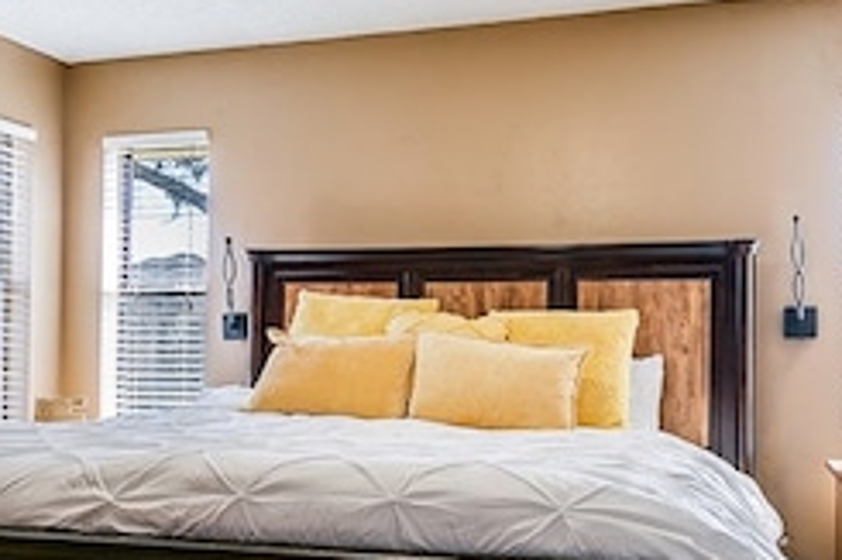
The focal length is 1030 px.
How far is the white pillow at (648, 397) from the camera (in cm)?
403.5
